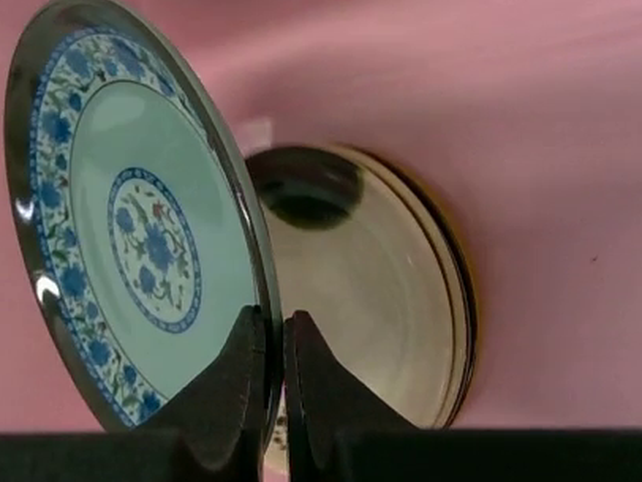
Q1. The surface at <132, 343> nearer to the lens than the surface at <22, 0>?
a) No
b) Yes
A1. b) Yes

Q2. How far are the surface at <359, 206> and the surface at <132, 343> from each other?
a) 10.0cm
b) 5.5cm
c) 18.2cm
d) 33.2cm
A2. a) 10.0cm

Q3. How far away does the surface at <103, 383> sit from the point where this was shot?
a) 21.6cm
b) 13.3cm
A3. a) 21.6cm

